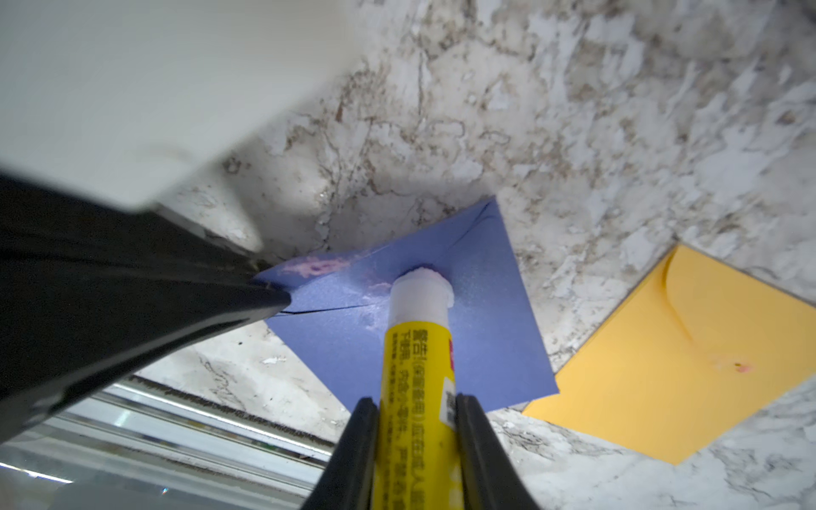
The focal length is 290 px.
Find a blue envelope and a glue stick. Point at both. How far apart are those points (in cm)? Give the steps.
Blue envelope: pixel (332, 324), depth ≈ 12.9 cm
Glue stick: pixel (417, 468), depth ≈ 6.2 cm
Gap in the image plane ≈ 3.9 cm
Depth gap = 12.9 − 6.2 = 6.7 cm
Straight-line distance = √(gap in the image plane² + depth gap²) = √(3.9² + 6.7²) = 7.8 cm
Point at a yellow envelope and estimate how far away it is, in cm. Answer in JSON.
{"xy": [704, 346], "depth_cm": 13.2}
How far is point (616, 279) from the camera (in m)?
0.119
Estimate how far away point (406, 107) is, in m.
0.091
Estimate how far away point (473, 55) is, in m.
0.084
